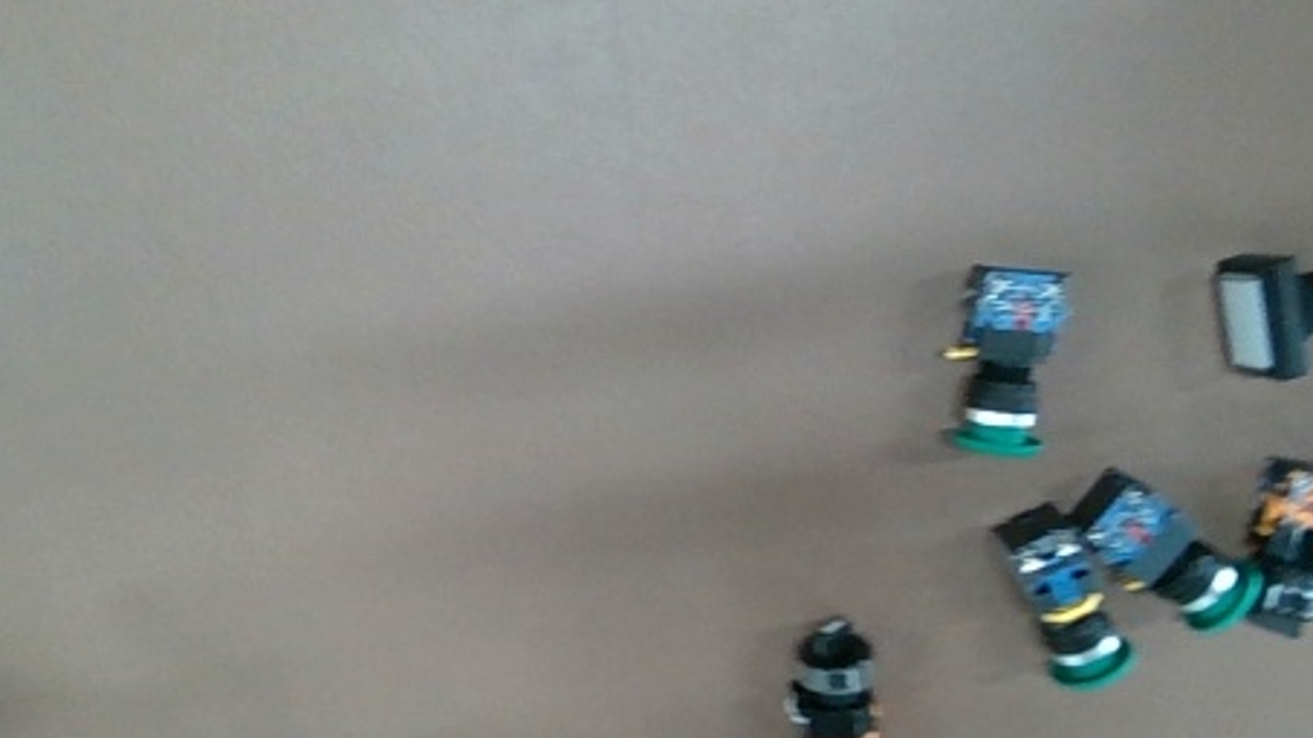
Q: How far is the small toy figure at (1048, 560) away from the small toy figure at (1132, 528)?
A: 0.039 m
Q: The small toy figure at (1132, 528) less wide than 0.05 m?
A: yes
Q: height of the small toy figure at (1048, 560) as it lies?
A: 0.035 m
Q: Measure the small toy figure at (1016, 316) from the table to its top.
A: 0.027 m
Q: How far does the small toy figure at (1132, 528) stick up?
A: 0.029 m
